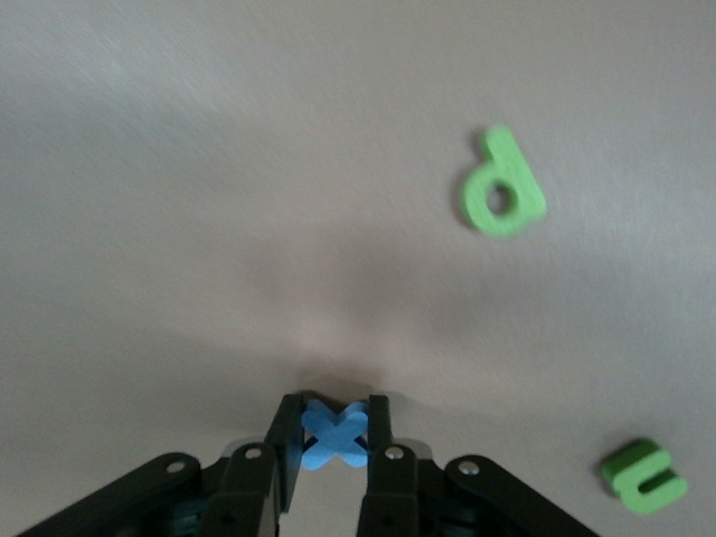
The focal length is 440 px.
Question: If I'm looking through this camera, how far away is pixel x=650, y=94 in centimeters? Just the number.
Answer: 14.2

Question: In the actual world, pixel x=680, y=72 is how far from pixel x=531, y=360 in centimeters? Just the number.
Answer: 10.8

Question: Which is the far one, pixel x=680, y=72 or pixel x=482, y=497?
Answer: pixel x=680, y=72

Question: Estimate how far from the lens pixel x=402, y=476 is. (in centimeters) Just the number.
Answer: 10.8

Question: Pixel x=99, y=481 — depth in centimeters? Just the number.
Answer: 16.5

Question: How far into the scene is pixel x=423, y=361, counting from the camera in centimeters? Just the number.
Answer: 15.9

Question: Based on this photo, what's the distance between pixel x=402, y=476 and pixel x=423, y=361 in centimeters? Just the number.
Answer: 5.6

